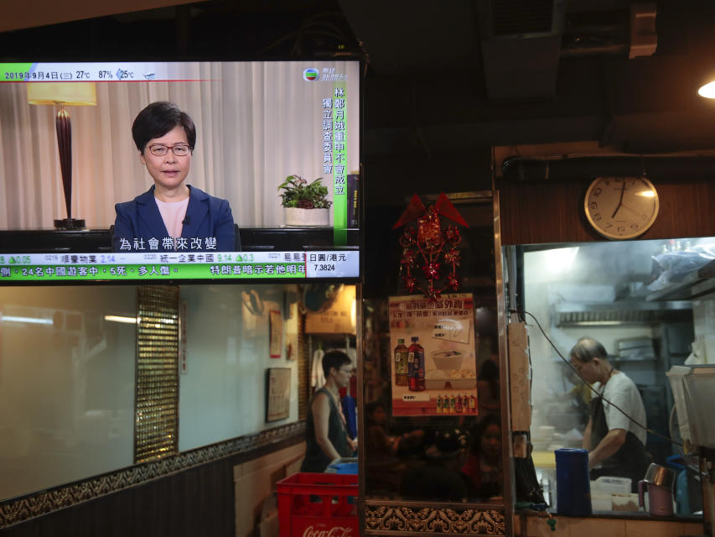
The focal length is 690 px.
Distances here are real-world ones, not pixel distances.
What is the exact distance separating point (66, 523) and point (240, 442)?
8.03 feet

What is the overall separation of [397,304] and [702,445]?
1836 mm

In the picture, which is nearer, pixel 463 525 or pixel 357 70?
pixel 357 70

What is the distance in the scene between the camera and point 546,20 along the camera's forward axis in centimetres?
294

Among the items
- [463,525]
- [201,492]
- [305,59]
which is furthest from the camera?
[201,492]

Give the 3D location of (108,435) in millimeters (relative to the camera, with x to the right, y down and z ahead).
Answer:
(-1630, 1095, 4479)

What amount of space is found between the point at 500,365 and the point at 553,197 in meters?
1.08

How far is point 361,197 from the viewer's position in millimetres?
3090

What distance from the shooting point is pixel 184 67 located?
3.10 m

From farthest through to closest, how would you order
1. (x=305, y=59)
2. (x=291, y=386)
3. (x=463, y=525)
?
(x=291, y=386) > (x=463, y=525) > (x=305, y=59)

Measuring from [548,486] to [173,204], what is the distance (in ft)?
10.3

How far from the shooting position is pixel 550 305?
6.20 m

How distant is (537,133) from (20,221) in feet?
8.80

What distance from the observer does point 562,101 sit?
365cm

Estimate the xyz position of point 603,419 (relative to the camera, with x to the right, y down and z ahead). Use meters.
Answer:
(1.99, 1.21, 5.57)

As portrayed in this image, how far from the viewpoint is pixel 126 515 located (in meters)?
4.57

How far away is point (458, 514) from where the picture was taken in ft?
12.1

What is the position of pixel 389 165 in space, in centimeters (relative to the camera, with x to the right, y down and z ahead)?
(19, -61, 408)

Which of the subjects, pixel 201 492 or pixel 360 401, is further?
pixel 201 492

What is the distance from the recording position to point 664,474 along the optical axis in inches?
161

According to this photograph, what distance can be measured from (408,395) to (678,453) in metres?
2.77

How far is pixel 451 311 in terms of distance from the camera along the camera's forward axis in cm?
385

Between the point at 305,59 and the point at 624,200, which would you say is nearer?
the point at 305,59
